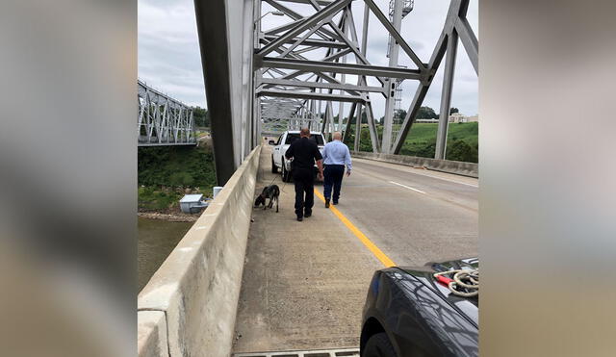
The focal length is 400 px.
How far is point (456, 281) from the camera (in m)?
2.126
